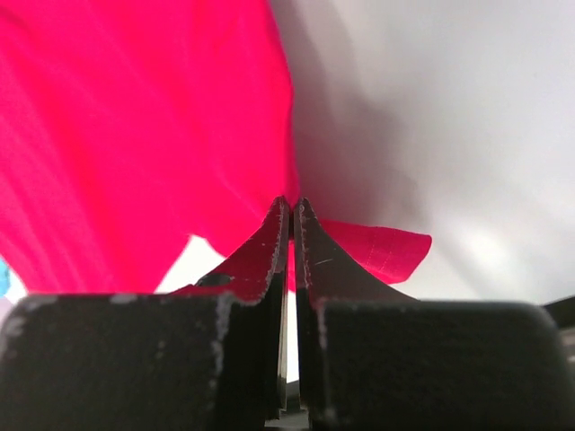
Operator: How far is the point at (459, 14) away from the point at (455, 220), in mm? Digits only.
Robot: 97
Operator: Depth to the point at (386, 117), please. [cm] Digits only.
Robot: 18.0
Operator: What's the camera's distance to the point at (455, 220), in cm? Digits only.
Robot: 18.7
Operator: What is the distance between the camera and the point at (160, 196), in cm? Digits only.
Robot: 27.9
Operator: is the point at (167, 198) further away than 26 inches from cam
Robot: No.
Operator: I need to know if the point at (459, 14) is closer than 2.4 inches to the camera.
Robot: No.
